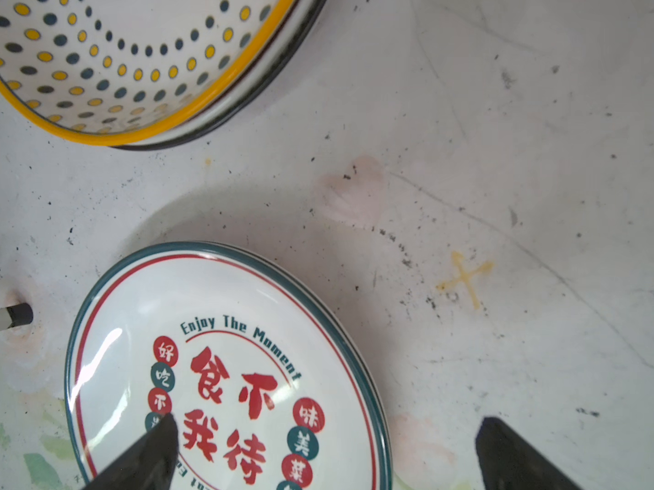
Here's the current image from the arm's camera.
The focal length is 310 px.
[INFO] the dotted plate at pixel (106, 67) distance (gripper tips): 19 centimetres
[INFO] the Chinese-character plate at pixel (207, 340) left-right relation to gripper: Left
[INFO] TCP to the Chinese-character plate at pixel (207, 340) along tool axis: 8 centimetres
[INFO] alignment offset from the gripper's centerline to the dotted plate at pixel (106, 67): Left 11 centimetres and up 10 centimetres
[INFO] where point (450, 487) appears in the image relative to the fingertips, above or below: Below
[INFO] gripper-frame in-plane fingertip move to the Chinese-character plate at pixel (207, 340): Left 7 centimetres and down 3 centimetres
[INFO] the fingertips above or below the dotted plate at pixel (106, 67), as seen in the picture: Below
